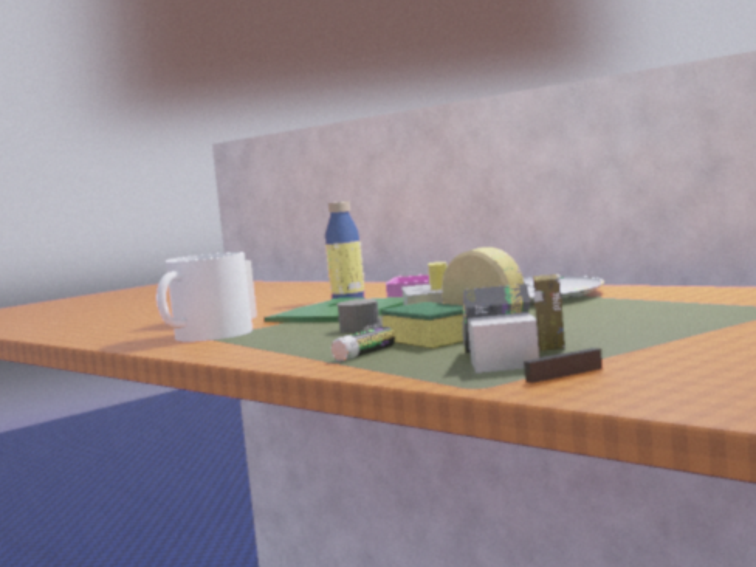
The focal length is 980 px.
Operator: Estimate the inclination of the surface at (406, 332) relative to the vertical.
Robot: roughly 0°
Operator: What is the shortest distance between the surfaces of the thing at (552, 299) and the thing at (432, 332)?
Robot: roughly 7.5 cm
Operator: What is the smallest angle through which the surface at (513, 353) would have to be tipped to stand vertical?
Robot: roughly 0°
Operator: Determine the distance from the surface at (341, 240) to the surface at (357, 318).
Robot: roughly 29.2 cm
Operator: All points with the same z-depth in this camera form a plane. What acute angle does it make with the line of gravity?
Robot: roughly 6°
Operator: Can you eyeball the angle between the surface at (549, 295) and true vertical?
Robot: roughly 0°
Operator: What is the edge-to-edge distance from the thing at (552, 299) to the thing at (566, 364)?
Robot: roughly 9.0 cm
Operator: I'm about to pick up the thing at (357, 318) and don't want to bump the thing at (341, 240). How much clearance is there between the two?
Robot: roughly 23.8 cm
